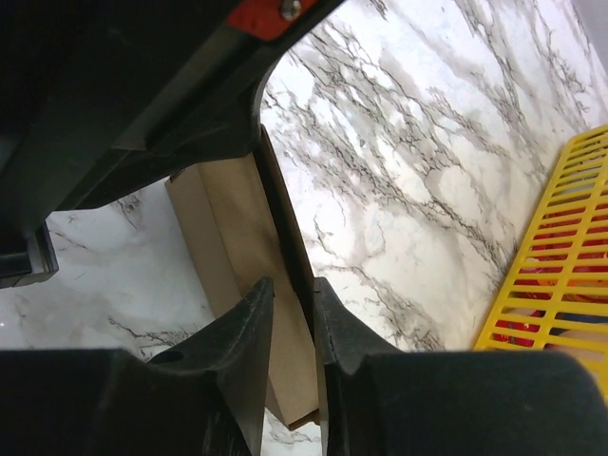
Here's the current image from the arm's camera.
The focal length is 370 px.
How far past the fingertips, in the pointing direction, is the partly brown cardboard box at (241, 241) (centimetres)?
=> Approx. 1.8 cm
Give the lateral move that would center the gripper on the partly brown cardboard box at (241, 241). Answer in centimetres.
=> Left: 2.1 cm
